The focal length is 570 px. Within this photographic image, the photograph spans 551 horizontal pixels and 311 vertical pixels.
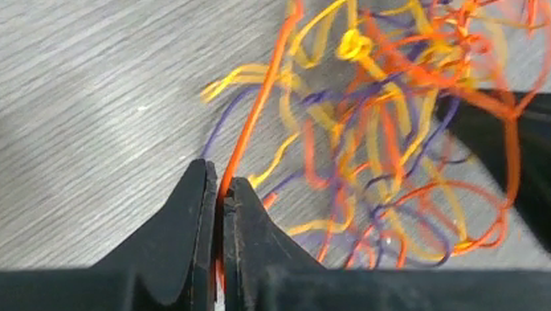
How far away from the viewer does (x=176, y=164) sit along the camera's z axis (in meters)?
0.223

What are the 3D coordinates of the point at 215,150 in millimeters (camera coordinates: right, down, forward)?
(-25, -2, 232)

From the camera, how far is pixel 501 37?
0.330 m

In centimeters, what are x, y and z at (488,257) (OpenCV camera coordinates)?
(12.1, 5.8, 34.3)

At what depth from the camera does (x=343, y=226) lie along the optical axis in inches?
10.85

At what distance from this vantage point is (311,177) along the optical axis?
0.262 metres

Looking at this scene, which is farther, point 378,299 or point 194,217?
point 194,217

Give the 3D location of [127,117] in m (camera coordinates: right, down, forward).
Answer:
(-0.055, -0.014, 0.209)

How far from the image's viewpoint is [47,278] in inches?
1.33

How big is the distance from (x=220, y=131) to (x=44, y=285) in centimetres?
20.0

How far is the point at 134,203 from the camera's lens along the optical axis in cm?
21.5

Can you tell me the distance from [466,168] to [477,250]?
0.161ft

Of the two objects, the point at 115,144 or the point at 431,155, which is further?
the point at 431,155

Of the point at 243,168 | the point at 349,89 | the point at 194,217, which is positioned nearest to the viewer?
the point at 194,217

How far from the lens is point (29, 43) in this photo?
7.35 inches

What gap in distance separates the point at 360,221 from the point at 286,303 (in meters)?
0.251

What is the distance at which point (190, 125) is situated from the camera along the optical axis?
0.225 m

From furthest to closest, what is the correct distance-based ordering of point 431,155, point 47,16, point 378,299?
1. point 431,155
2. point 47,16
3. point 378,299

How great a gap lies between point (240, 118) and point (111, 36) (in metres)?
0.063

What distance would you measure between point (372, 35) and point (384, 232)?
97 mm

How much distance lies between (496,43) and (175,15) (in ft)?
0.646

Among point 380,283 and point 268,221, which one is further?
point 268,221

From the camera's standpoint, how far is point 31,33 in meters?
0.186
